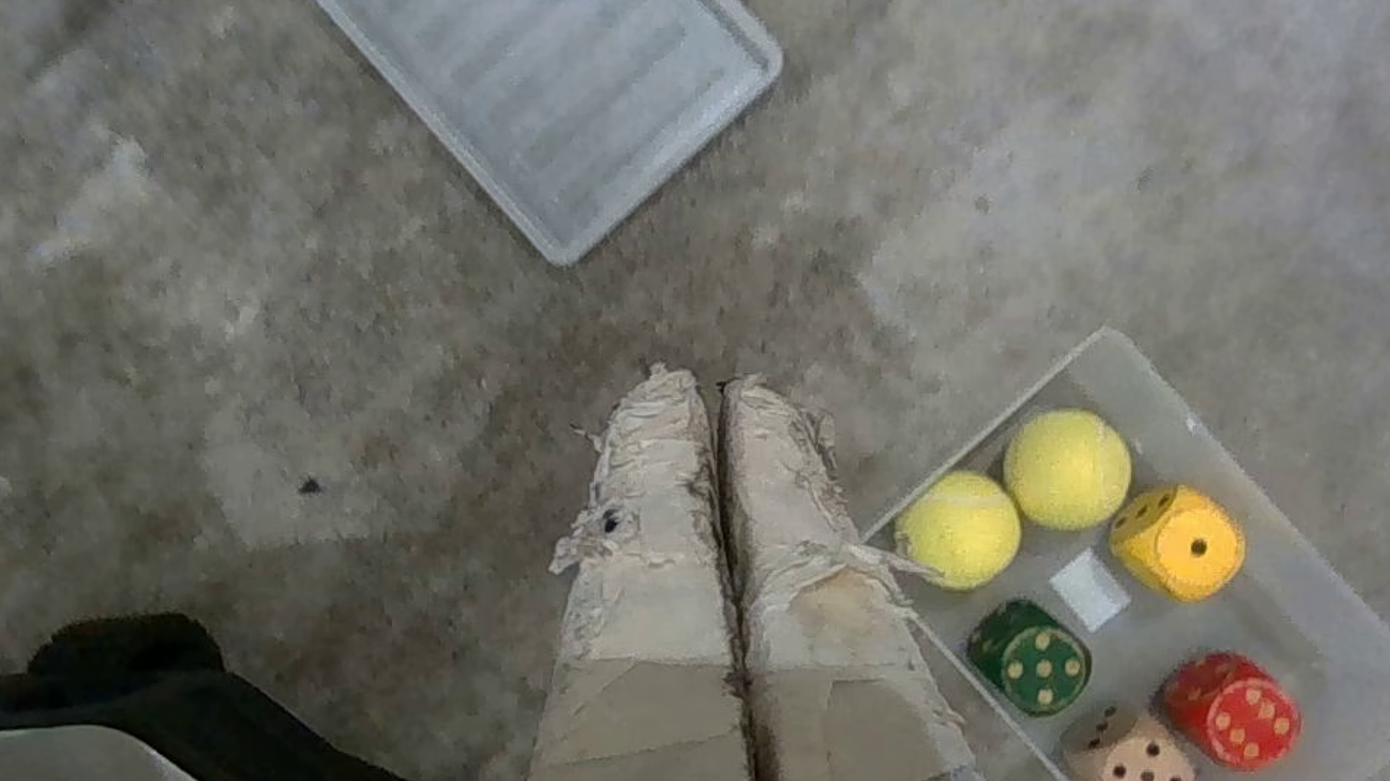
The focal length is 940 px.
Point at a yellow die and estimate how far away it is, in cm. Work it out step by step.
Position in the image: (1175, 538)
Opposite edges: (1139, 580), (1216, 504)
Size in pixels = √((1216 - 1139)² + (580 - 504)²) = 108 px
Physical size ≈ 5.6 cm
Depth = focal length · physical size / size in pixels = 940 · 5.6 / 108 = 48.7 cm
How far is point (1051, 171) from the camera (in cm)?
54.6
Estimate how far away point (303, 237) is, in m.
0.583
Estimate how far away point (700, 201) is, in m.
0.562
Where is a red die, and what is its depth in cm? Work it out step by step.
Position in the image: (1228, 704)
Opposite edges: (1198, 744), (1267, 675)
Size in pixels = √((1267 - 1198)² + (744 - 675)²) = 98 px
Physical size ≈ 5.2 cm
Depth = focal length · physical size / size in pixels = 940 · 5.2 / 98 = 49.9 cm
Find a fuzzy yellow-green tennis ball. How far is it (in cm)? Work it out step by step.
Position in the image: (960, 528)
Opposite edges: (926, 493), (997, 572)
Size in pixels = √((997 - 926)² + (572 - 493)²) = 106 px
Physical size ≈ 5.7 cm
Depth = focal length · physical size / size in pixels = 940 · 5.7 / 106 = 50.5 cm
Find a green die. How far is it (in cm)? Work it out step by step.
Position in the image: (1026, 653)
Opposite edges: (1001, 690), (1060, 624)
Size in pixels = √((1060 - 1001)² + (690 - 624)²) = 89 px
Physical size ≈ 4.8 cm
Depth = focal length · physical size / size in pixels = 940 · 4.8 / 89 = 50.7 cm
